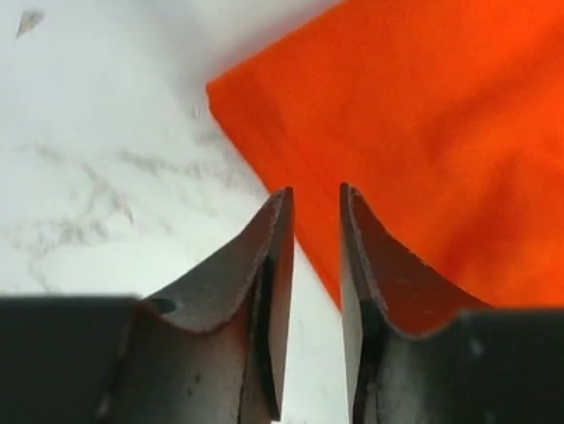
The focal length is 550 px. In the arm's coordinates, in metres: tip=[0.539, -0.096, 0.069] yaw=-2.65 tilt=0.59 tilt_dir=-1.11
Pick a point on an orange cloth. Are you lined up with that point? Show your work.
Orange cloth: pixel (539, 99)
Where the gripper would land: (313, 141)
Offset right in the picture ≈ 0.080 m
Offset up in the picture ≈ 0.015 m
Picture right, in the arm's axes = (cos(yaw), sin(yaw)) = (cos(-2.65), sin(-2.65)) = (-0.882, -0.472)
Picture up, in the arm's axes = (-sin(yaw), cos(yaw)) = (0.472, -0.882)
Move = offset right × picture right + offset up × picture up = 0.080 × (-0.882, -0.472) + 0.015 × (0.472, -0.882) = (-0.063, -0.051) m
Goal = tip + move = (0.539, -0.096) + (-0.063, -0.051) = (0.476, -0.147) m
Length of the move = √((-0.063)² + (-0.051)²) = 0.081 m
Lined up (within 0.02 m)? 0.081 ≥ 0.02, so no
